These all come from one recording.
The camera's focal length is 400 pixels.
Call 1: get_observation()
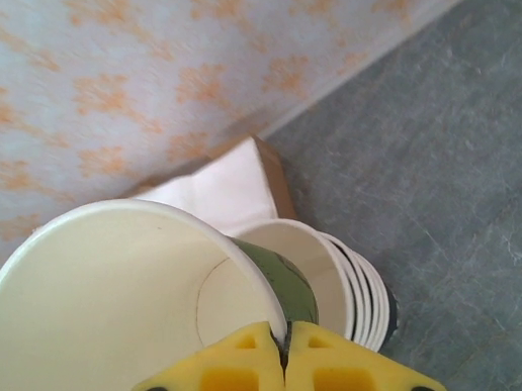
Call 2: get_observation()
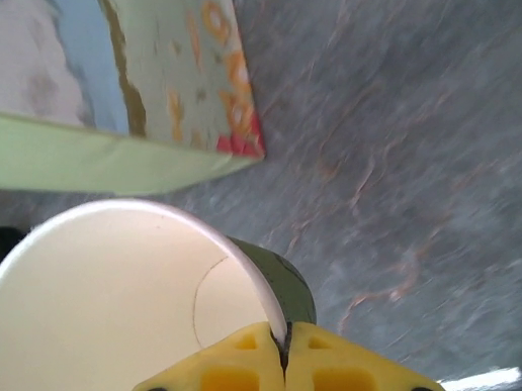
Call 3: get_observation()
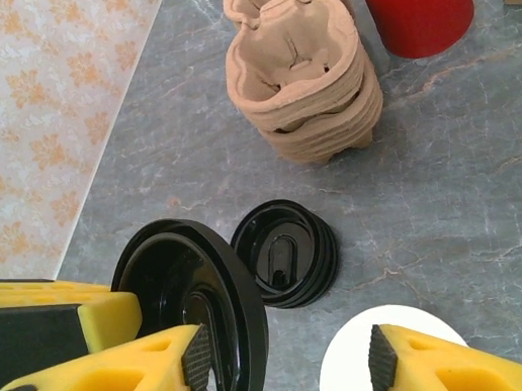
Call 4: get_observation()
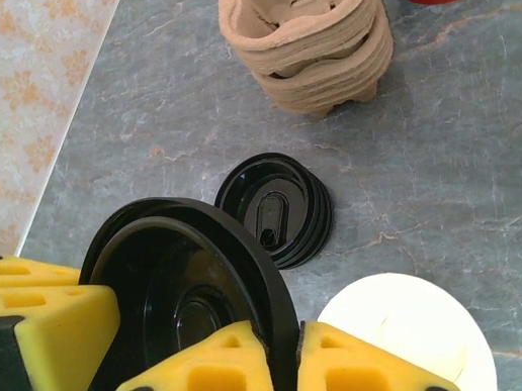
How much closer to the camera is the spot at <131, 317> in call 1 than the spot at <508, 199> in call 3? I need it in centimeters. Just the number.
15.7
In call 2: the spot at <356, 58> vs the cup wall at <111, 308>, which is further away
spot at <356, 58>
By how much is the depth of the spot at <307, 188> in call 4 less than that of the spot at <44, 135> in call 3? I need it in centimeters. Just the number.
32.1
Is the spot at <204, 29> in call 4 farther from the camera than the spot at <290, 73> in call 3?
yes
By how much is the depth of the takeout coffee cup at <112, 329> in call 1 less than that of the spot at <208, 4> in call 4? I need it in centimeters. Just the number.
34.2
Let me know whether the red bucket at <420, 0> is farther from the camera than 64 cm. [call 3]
no
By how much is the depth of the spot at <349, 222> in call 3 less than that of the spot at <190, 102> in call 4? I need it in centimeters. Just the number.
8.7
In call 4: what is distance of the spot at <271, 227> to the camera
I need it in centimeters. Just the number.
31.2
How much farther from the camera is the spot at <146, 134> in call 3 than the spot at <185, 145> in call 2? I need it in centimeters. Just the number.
33.2
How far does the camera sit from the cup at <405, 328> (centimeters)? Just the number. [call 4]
18.8
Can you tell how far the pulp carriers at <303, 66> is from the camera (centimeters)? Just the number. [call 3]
34.6
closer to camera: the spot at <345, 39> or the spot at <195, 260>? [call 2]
spot at <195, 260>
